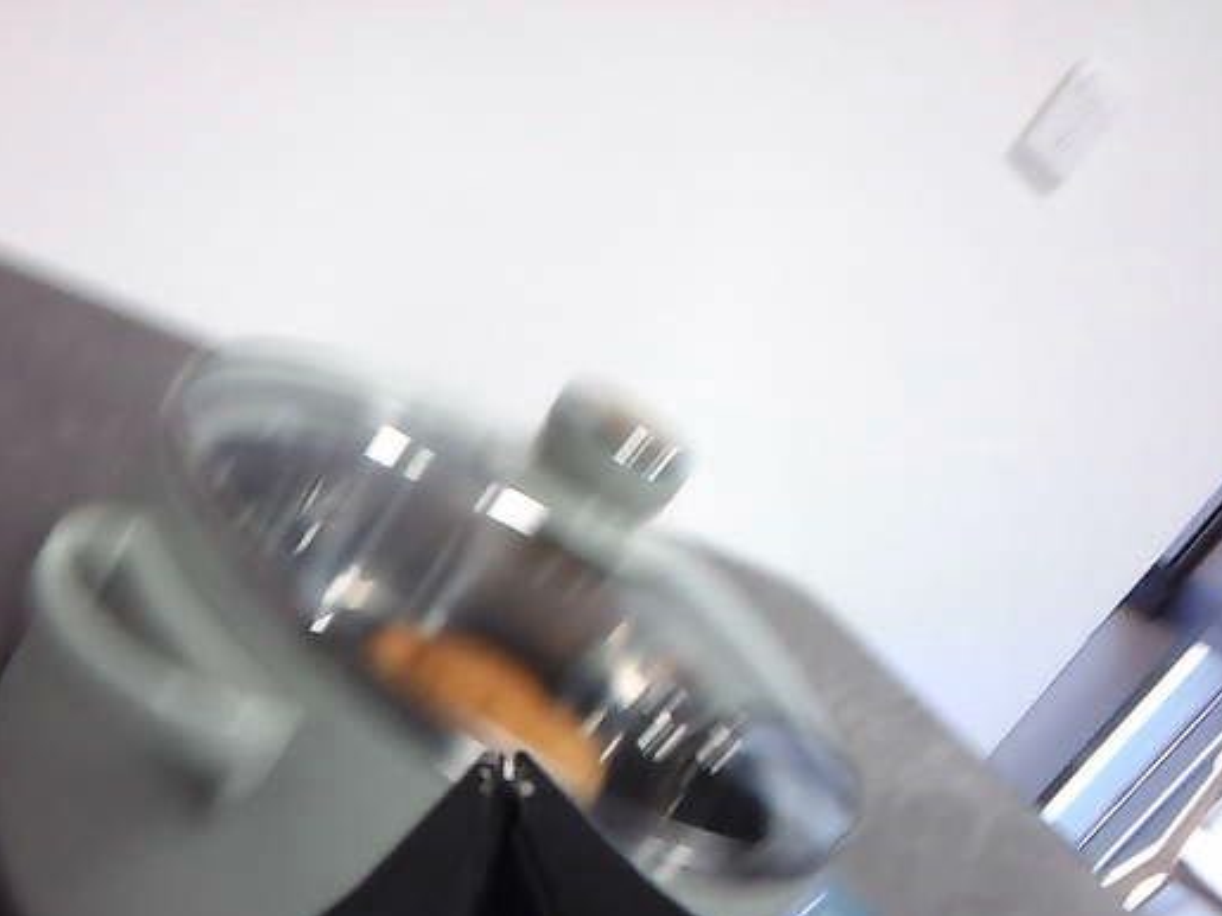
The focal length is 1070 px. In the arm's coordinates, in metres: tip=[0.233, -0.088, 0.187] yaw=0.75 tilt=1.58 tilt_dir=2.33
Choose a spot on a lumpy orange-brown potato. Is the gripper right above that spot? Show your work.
Lumpy orange-brown potato: pixel (463, 677)
Going straight down, the gripper lands: below the picture
Error right in the picture ≈ 0.029 m
Error up in the picture ≈ 0.196 m
Picture right, in the arm's axes = (cos(yaw), sin(yaw)) = (cos(0.75), sin(0.75)) = (0.732, 0.682)
Picture up, in the arm's axes = (-sin(yaw), cos(yaw)) = (-0.682, 0.732)
Move = error right · picture right + error up · picture up = 0.029 · (0.732, 0.682) + 0.196 · (-0.682, 0.732) = (-0.112, 0.163) m
Target = tip + move = (0.233, -0.088) + (-0.112, 0.163) = (0.121, 0.075) m
Length of the move = √((-0.112)² + 0.163²) = 0.198 m
Lined up (within 0.02 m)? 0.198 ≥ 0.02, so no
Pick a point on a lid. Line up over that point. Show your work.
Lid: pixel (489, 582)
Going straight down, the gripper lands: below the picture
Error right in the picture ≈ 0.028 m
Error up in the picture ≈ 0.243 m
Picture right, in the arm's axes = (cos(yaw), sin(yaw)) = (cos(0.75), sin(0.75)) = (0.732, 0.682)
Picture up, in the arm's axes = (-sin(yaw), cos(yaw)) = (-0.682, 0.732)
Move = error right · picture right + error up · picture up = 0.028 · (0.732, 0.682) + 0.243 · (-0.682, 0.732) = (-0.145, 0.197) m
Target = tip + move = (0.233, -0.088) + (-0.145, 0.197) = (0.088, 0.109) m
Length of the move = √((-0.145)² + 0.197²) = 0.245 m
Already lined up (within 0.02 m)? 0.245 ≥ 0.02, so no
